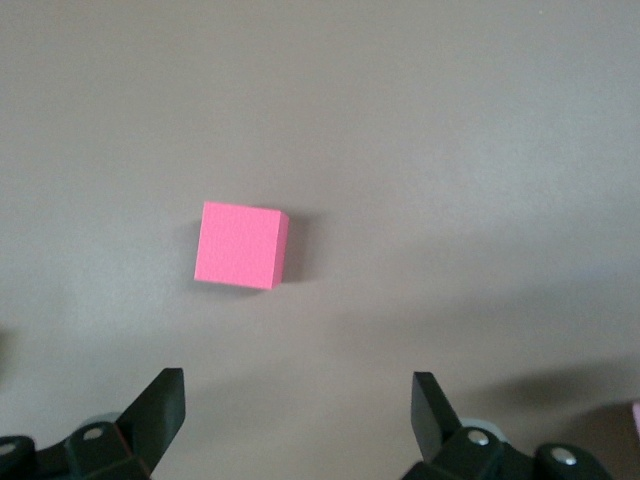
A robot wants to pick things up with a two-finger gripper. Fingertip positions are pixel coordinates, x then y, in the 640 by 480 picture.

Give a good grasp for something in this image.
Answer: [[226, 196], [269, 295]]

